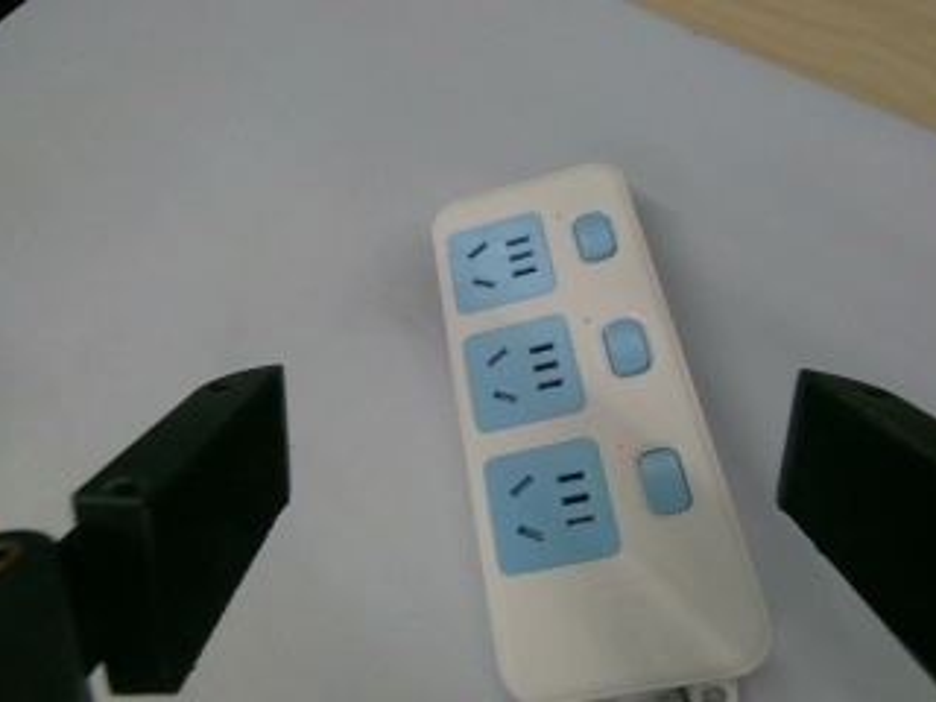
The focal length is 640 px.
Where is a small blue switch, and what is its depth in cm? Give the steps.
Location: (662, 475)
Edges: (656, 452), (673, 512)
Apparent size = sqrt((673 - 656)^2 + (512 - 452)^2) = 62 px
Real size ≈ 1.6 cm
Depth = focal length * real size / apparent size = 640 * 1.6 / 62 = 16.5 cm
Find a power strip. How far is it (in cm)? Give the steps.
Location: (618, 577)
Edges: (470, 464), (704, 424)
Apparent size = sqrt((704 - 470)^2 + (464 - 424)^2) = 237 px
Real size ≈ 6.8 cm
Depth = focal length * real size / apparent size = 640 * 6.8 / 237 = 18.4 cm
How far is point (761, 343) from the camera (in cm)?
21.3
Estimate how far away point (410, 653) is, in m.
0.200
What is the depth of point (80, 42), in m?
0.395
